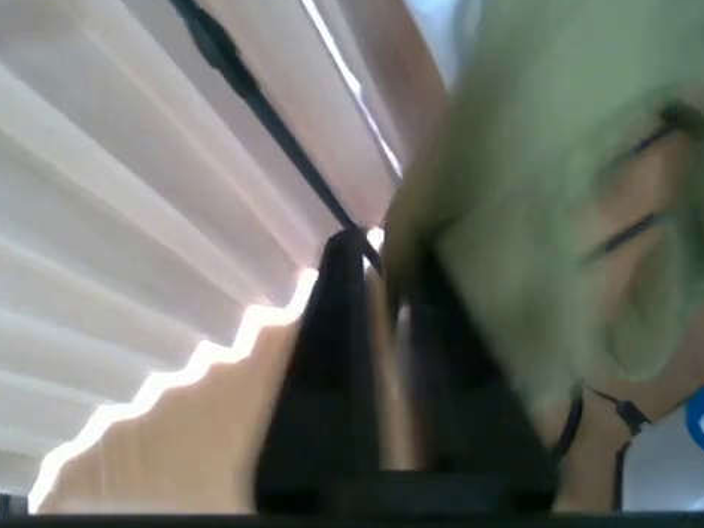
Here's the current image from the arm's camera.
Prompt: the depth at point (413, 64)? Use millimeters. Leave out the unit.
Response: 909

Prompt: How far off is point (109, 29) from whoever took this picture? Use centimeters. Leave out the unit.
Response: 65.3

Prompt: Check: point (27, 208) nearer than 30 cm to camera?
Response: Nope

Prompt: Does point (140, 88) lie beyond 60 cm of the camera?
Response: Yep

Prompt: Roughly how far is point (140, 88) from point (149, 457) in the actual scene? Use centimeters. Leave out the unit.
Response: 94.9

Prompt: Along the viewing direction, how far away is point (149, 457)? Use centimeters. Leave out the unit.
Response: 125.4

